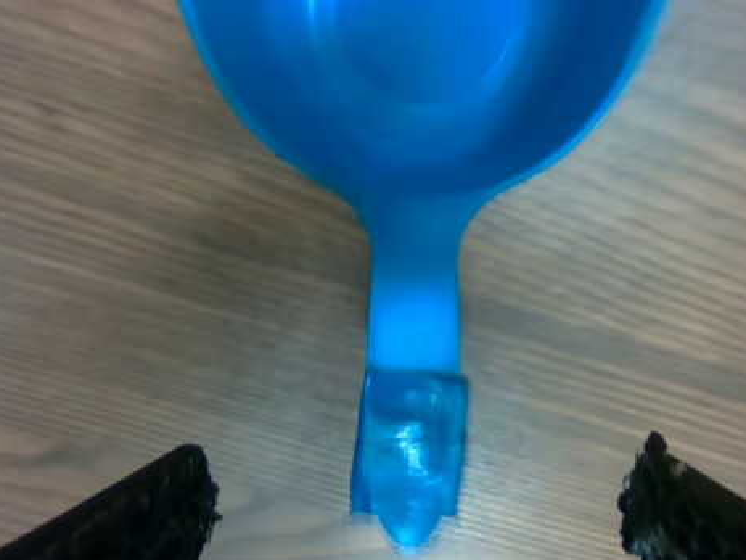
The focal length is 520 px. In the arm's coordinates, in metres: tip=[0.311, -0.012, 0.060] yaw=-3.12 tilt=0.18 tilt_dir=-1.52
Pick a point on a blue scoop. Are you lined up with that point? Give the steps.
Blue scoop: pixel (420, 98)
Going straight down, the gripper lands at: (427, 423)
Gap right in the image ~ -0.003 m
Gap up in the image ~ 0.070 m
Image right, in the arm's axes = (cos(yaw), sin(yaw)) = (cos(-3.12), sin(-3.12)) = (-1.000, -0.022)
Image up, in the arm's axes = (-sin(yaw), cos(yaw)) = (0.022, -1.000)
Move = gap right * image right + gap up * image up = -0.003 * (-1.000, -0.022) + 0.070 * (0.022, -1.000) = (0.005, -0.070) m
Goal = tip + move = (0.311, -0.012) + (0.005, -0.070) = (0.316, -0.082) m
Length of the move = sqrt(0.005**2 + (-0.070)**2) = 0.070 m
Lined up (within 0.02 m)? 0.070 >= 0.02, so no
